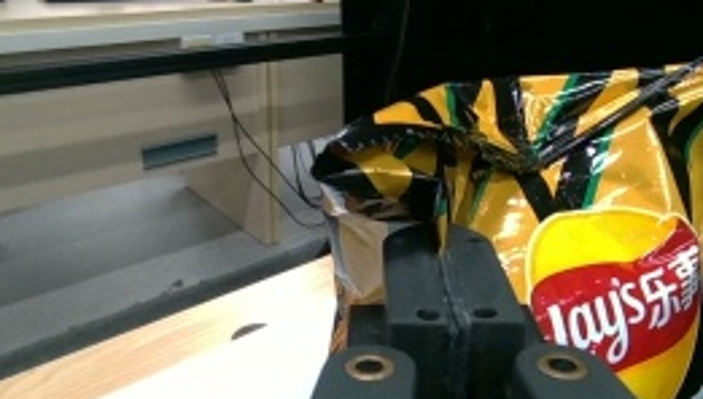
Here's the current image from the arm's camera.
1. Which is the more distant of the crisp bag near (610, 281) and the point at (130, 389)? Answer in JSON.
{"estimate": "point at (130, 389)"}
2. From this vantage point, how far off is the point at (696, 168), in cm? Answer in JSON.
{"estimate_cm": 16.7}
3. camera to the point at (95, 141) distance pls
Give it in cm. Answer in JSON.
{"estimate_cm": 144.3}
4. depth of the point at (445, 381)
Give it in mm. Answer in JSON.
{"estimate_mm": 80}
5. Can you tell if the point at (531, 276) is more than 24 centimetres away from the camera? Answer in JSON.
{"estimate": false}
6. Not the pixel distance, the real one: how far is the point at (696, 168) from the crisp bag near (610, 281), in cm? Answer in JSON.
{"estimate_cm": 5.0}
